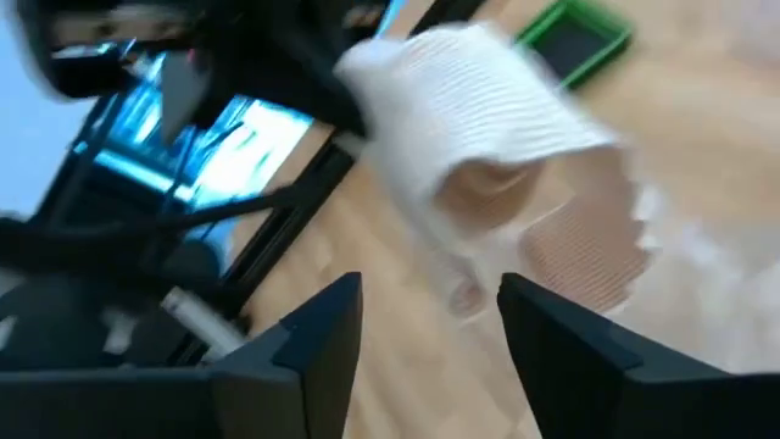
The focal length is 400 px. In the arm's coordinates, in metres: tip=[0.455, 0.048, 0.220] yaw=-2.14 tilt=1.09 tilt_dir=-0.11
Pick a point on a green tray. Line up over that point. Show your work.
Green tray: pixel (578, 34)
Where the gripper would land: (638, 391)
Offset right in the image ~ 0.045 m (measured in the arm's xy plane; from this camera angle, the point appears left of the landing spot)
Offset up in the image ~ 0.331 m
Image right, in the arm's axes = (cos(yaw), sin(yaw)) = (cos(-2.14), sin(-2.14)) = (-0.539, -0.842)
Image up, in the arm's axes = (-sin(yaw), cos(yaw)) = (0.842, -0.539)
Move = offset right * image right + offset up * image up = 0.045 * (-0.539, -0.842) + 0.331 * (0.842, -0.539) = (0.254, -0.216) m
Goal = tip + move = (0.455, 0.048) + (0.254, -0.216) = (0.709, -0.168) m
Distance to move = sqrt(0.254**2 + (-0.216)**2) = 0.333 m
Lined up to begin with (within 0.02 m)? 0.333 >= 0.02, so no
